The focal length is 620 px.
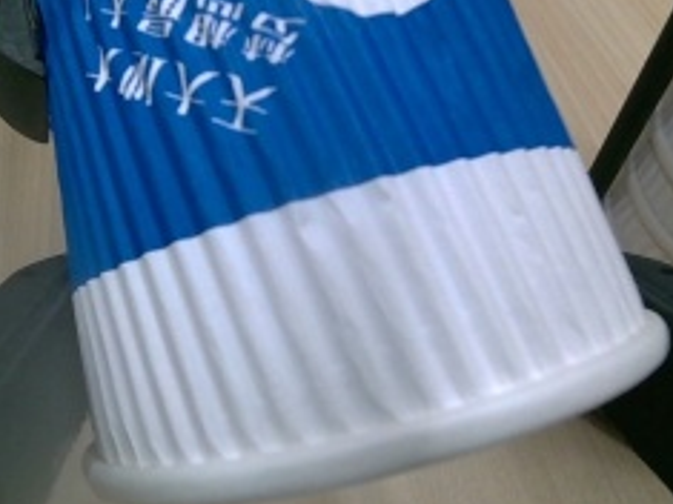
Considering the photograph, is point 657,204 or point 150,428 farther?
point 657,204

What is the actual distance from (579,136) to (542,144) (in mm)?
203

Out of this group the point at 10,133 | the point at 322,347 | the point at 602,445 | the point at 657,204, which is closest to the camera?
the point at 322,347

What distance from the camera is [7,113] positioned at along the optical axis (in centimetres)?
8.4

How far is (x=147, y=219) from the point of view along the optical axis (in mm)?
65

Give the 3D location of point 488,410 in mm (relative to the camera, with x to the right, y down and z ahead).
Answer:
(15, 15, 62)

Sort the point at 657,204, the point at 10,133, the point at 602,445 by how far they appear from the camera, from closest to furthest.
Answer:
the point at 657,204, the point at 602,445, the point at 10,133

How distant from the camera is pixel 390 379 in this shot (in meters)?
0.06

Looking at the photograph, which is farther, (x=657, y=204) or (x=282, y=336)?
(x=657, y=204)

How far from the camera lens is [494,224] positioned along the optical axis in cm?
5.7

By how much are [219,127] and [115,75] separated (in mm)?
14

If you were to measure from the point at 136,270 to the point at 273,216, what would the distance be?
0.02 m

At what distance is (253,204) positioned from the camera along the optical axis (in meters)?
0.06

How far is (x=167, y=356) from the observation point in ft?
0.21

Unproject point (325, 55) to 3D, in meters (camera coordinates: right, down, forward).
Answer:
(-0.001, -0.020, 0.063)

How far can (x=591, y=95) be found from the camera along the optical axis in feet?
0.86

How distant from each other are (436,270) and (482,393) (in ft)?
0.05

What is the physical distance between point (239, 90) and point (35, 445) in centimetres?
4.5

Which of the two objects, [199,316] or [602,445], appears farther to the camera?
[602,445]

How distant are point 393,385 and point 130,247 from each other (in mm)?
31

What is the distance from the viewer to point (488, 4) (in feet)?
0.21

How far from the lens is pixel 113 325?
6.7 cm

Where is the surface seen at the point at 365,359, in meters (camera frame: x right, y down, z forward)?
(0.003, 0.010, 0.062)
